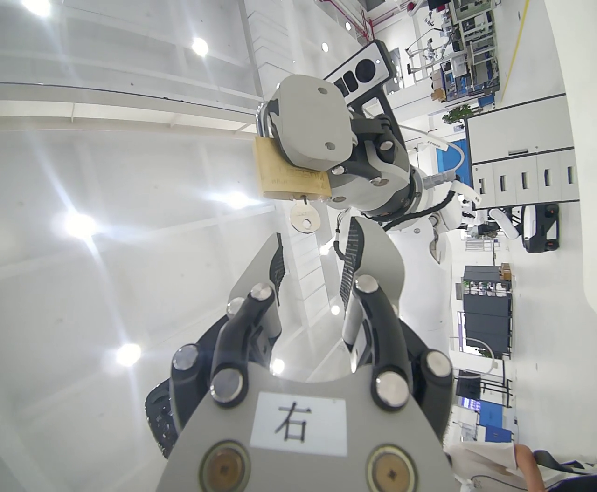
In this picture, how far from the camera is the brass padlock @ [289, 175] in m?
approx. 0.15 m
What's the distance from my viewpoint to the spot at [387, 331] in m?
approx. 0.08 m
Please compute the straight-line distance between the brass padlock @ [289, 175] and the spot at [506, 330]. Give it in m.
approx. 6.37 m
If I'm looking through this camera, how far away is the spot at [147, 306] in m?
approx. 2.49 m
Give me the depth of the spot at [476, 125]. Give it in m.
approx. 1.65 m
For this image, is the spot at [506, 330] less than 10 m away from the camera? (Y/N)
Y
